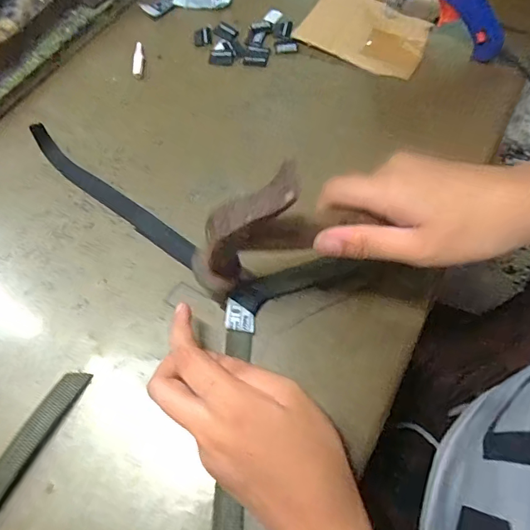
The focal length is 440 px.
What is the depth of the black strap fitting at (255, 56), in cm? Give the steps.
Edge pixels: (242, 56), (269, 56)
Physical size ≈ 2.8 cm
Apparent size = 269 - 242 = 27 px
Depth = focal length · physical size / apparent size = 440 · 2.8 / 27 = 45.6 cm
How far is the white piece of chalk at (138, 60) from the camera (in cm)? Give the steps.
Edge pixels: (139, 41), (137, 78)
Physical size ≈ 3.8 cm
Apparent size = √((139 - 137)² + (78 - 41)²) = 37 px
Depth = focal length · physical size / apparent size = 440 · 3.8 / 37 = 45.2 cm
